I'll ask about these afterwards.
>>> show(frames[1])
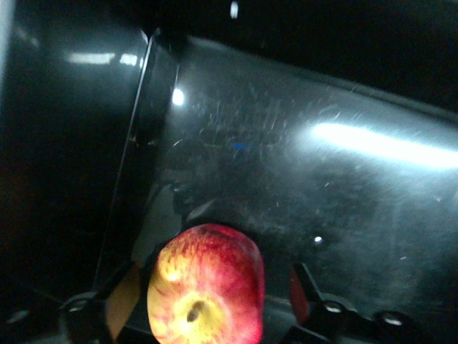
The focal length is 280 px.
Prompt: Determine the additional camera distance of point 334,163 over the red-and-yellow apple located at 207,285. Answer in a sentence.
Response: Subtracting the depth of the red-and-yellow apple located at 207,285 from that of point 334,163 gives 60 mm.

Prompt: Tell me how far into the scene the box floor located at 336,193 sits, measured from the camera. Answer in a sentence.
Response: The z-distance from the camera to the box floor located at 336,193 is 188 mm.

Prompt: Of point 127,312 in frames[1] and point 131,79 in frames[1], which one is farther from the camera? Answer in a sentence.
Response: Of the pair point 131,79 in frames[1] and point 127,312 in frames[1], the one farther out is point 131,79 in frames[1].

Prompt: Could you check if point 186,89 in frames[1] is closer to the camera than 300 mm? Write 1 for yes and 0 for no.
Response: 1

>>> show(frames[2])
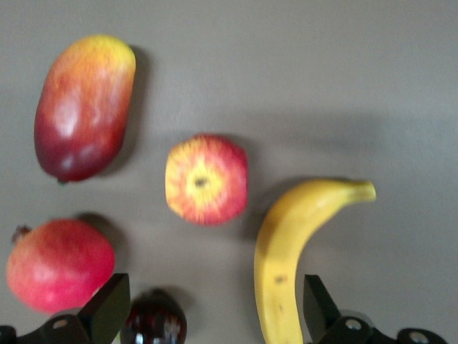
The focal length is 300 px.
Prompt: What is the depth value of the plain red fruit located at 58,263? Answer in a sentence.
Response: The distance from the camera to the plain red fruit located at 58,263 is 227 mm.

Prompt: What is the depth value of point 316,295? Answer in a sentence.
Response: The distance from the camera to point 316,295 is 126 mm.

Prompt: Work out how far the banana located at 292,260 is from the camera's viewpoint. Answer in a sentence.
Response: Relative to the camera, the banana located at 292,260 sits at a depth of 245 mm.

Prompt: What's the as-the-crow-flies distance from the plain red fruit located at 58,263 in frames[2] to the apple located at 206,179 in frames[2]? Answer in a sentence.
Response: The direct distance between the plain red fruit located at 58,263 in frames[2] and the apple located at 206,179 in frames[2] works out to 133 mm.

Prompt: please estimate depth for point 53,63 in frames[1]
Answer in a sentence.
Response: The estimated depth of point 53,63 in frames[1] from the camera is 112 mm.

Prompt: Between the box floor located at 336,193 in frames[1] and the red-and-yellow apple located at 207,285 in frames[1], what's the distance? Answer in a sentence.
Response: The distance of the box floor located at 336,193 in frames[1] from the red-and-yellow apple located at 207,285 in frames[1] is about 110 mm.

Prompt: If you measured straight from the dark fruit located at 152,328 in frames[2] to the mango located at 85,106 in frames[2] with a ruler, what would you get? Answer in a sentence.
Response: The direct distance between the dark fruit located at 152,328 in frames[2] and the mango located at 85,106 in frames[2] works out to 188 mm.

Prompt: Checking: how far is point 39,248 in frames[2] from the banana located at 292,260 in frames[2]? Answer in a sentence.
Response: Measured in 3D, the distance from point 39,248 in frames[2] to the banana located at 292,260 in frames[2] is 201 mm.

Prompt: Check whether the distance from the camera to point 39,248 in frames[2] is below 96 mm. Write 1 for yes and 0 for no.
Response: 0

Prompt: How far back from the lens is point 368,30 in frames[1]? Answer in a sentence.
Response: From the lens, point 368,30 in frames[1] is about 120 mm away.

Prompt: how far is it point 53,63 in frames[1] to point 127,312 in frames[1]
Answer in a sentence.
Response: A string stretched from point 53,63 in frames[1] to point 127,312 in frames[1] would measure 119 mm.

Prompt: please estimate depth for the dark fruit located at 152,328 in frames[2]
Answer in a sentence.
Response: Measured from the camera, the dark fruit located at 152,328 in frames[2] is 248 mm away.

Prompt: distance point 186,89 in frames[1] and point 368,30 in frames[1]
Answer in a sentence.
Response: A string stretched from point 186,89 in frames[1] to point 368,30 in frames[1] would measure 111 mm.

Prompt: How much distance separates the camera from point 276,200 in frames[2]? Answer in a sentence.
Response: Point 276,200 in frames[2] has a depth from the camera of 259 mm.

